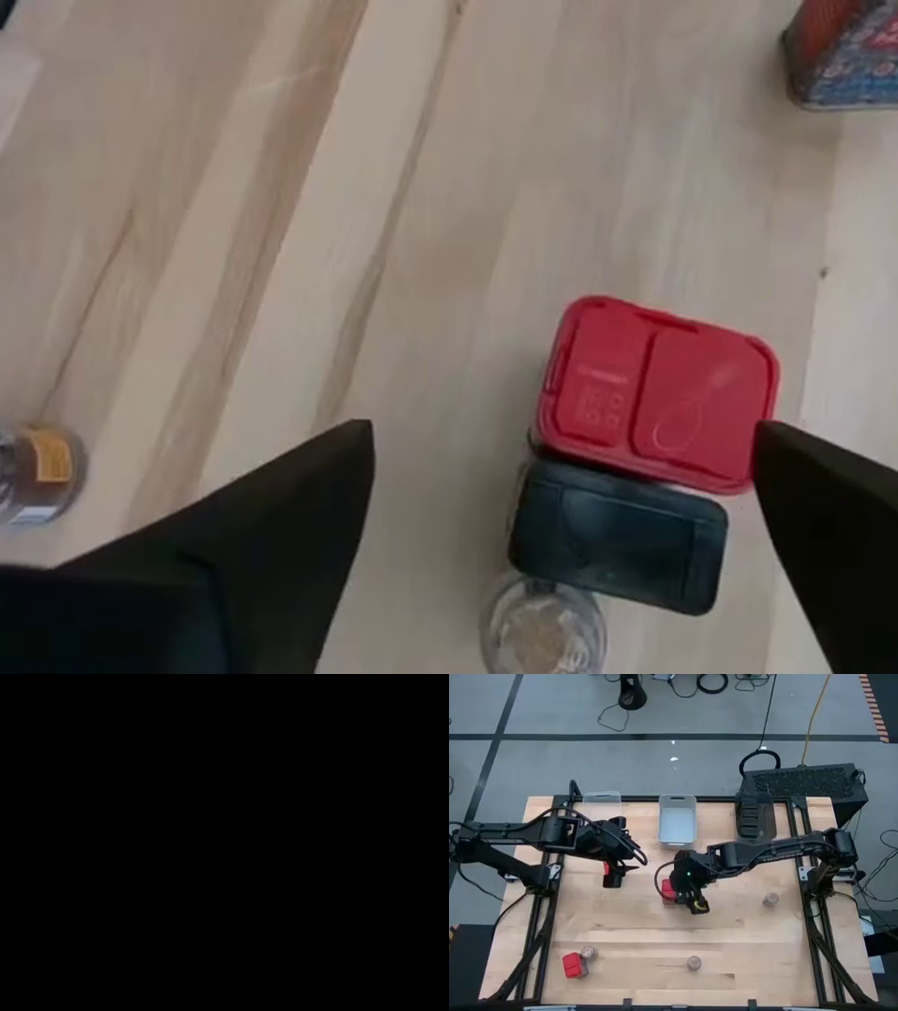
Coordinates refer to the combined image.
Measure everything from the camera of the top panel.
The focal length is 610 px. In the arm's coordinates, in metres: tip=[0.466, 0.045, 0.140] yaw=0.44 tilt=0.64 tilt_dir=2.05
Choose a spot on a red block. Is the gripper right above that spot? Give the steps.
Red block: at (663, 397)
Going straight down, the gripper lands at: (550, 465)
Gap right in the picture: about 0.032 m
Gap up in the picture: about 0.019 m
Picture right, in the arm's axes = (cos(yaw), sin(yaw)) = (cos(0.44), sin(0.44)) = (0.905, 0.426)
Picture up, in the arm's axes = (-sin(yaw), cos(yaw)) = (-0.426, 0.905)
Move = gap right * picture right + gap up * picture up = 0.032 * (0.905, 0.426) + 0.019 * (-0.426, 0.905) = (0.021, 0.031) m
Target = tip + move = (0.466, 0.045) + (0.021, 0.031) = (0.487, 0.076) m
Length of the move = sqrt(0.021^2 + 0.031^2) = 0.037 m
Lined up (within 0.02 m)? 0.037 >= 0.02, so no
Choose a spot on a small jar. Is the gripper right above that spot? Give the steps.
Small jar: at (541, 627)
Going straight down, the gripper lands at: (550, 465)
Gap right in the picture: about -0.002 m
Gap up in the picture: about -0.044 m
Picture right, in the arm's axes = (cos(yaw), sin(yaw)) = (cos(0.44), sin(0.44)) = (0.905, 0.426)
Picture up, in the arm's axes = (-sin(yaw), cos(yaw)) = (-0.426, 0.905)
Move = gap right * picture right + gap up * picture up = -0.002 * (0.905, 0.426) + (-0.044) * (-0.426, 0.905) = (0.017, -0.041) m
Target = tip + move = (0.466, 0.045) + (0.017, -0.041) = (0.483, 0.004) m
Length of the move = sqrt(0.017^2 + (-0.041)^2) = 0.044 m
Lined up (within 0.02 m)? 0.044 >= 0.02, so no
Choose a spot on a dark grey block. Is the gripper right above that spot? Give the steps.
Dark grey block: at (616, 535)
Going straight down, the gripper lands at: (550, 465)
Gap right in the picture: about 0.017 m
Gap up in the picture: about -0.017 m
Picture right, in the arm's axes = (cos(yaw), sin(yaw)) = (cos(0.44), sin(0.44)) = (0.905, 0.426)
Picture up, in the arm's axes = (-sin(yaw), cos(yaw)) = (-0.426, 0.905)
Move = gap right * picture right + gap up * picture up = 0.017 * (0.905, 0.426) + (-0.017) * (-0.426, 0.905) = (0.023, -0.008) m
Target = tip + move = (0.466, 0.045) + (0.023, -0.008) = (0.489, 0.037) m
Length of the move = sqrt(0.023^2 + (-0.008)^2) = 0.024 m
Lined up (within 0.02 m)? 0.024 >= 0.02, so no
